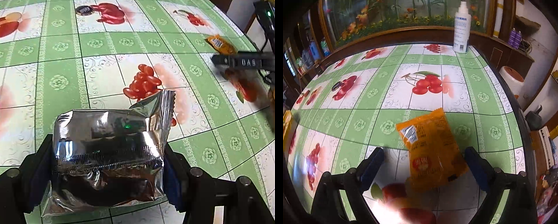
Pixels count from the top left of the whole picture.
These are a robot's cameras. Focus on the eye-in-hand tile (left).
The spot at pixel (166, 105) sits 106 mm from the camera.
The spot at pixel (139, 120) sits 99 mm from the camera.
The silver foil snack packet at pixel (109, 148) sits 91 mm from the camera.
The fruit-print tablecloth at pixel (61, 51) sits 221 mm from the camera.
